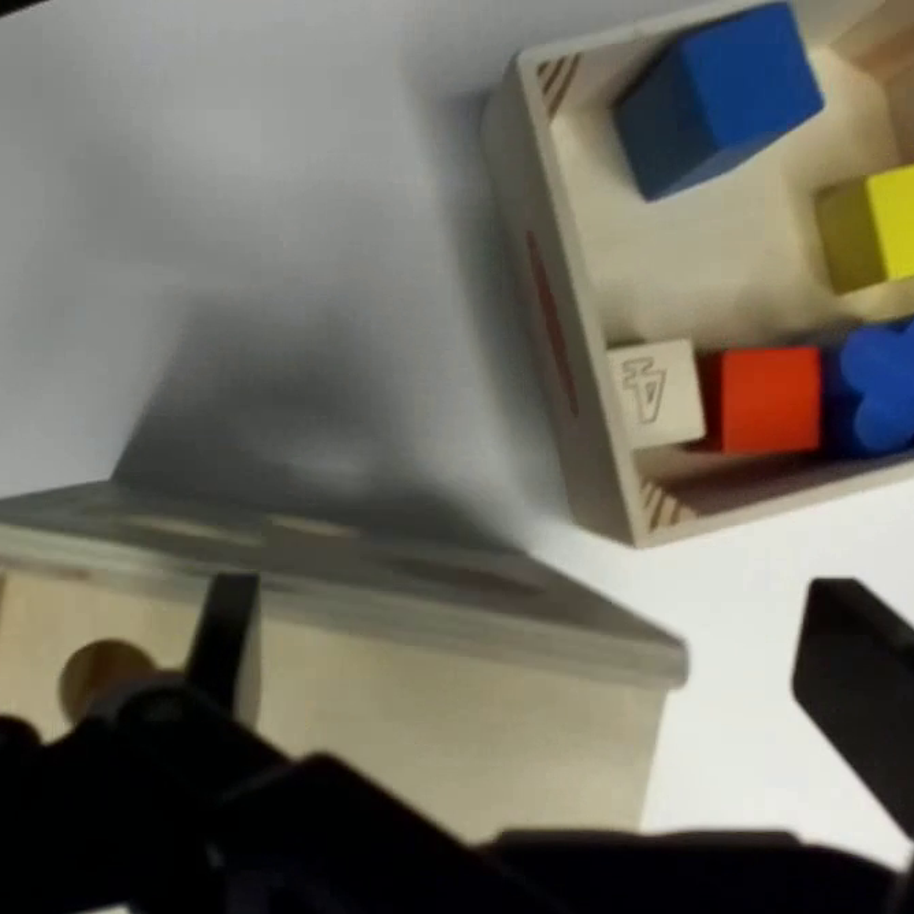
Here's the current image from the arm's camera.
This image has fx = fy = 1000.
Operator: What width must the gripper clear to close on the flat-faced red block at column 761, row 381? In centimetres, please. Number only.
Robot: 3.2
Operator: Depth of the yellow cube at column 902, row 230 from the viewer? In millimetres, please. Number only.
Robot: 290
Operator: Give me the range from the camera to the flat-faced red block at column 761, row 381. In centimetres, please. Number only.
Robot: 28.8
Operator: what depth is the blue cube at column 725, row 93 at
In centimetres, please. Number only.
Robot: 25.9
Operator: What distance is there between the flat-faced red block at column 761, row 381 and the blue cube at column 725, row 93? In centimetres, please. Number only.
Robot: 7.9
